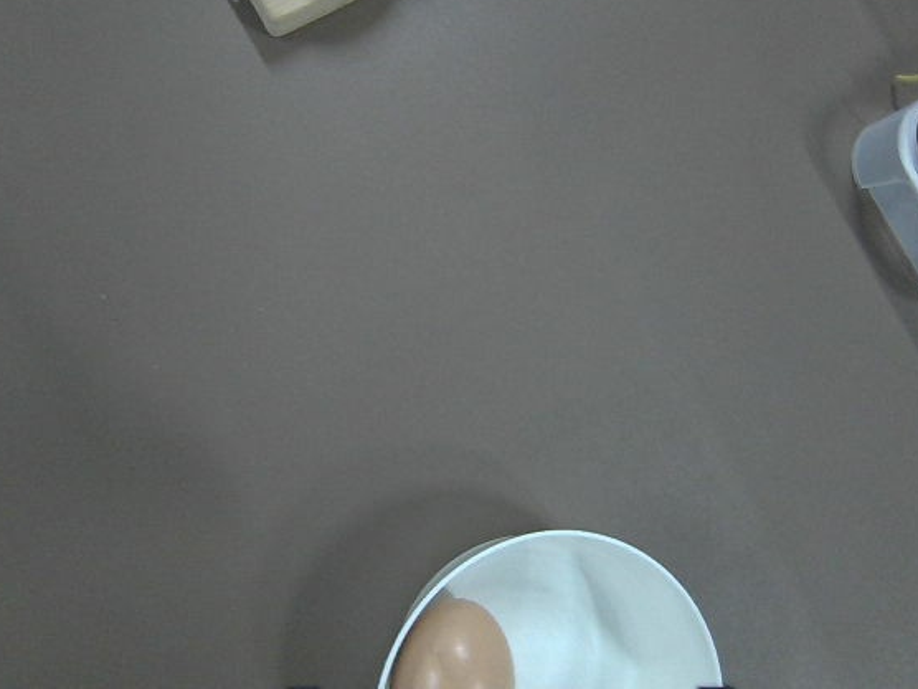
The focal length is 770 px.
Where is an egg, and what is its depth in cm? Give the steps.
Position in the image: (454, 648)
Opposite edges: (403, 642), (507, 642)
Size in pixels = 507 - 403 = 104 px
Actual size ~ 3.6 cm
Distance = focal length * actual size / size in pixels = 770 * 3.6 / 104 = 26.7 cm
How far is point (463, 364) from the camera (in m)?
0.305
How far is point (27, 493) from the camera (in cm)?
27.0
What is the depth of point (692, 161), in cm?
33.2
